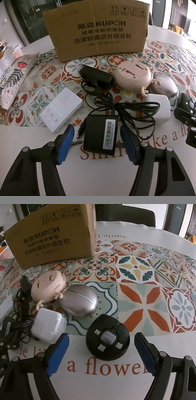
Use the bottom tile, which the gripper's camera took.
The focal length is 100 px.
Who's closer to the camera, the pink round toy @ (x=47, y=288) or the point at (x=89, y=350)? the point at (x=89, y=350)
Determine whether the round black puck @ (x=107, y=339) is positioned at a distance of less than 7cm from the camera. no
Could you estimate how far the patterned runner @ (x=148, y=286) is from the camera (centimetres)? about 17.1cm
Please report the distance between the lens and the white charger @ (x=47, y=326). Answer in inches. about 4.5in
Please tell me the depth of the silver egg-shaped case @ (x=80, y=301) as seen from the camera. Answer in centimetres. about 13.3cm
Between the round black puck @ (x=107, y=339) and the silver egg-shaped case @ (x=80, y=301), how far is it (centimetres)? about 6.2cm
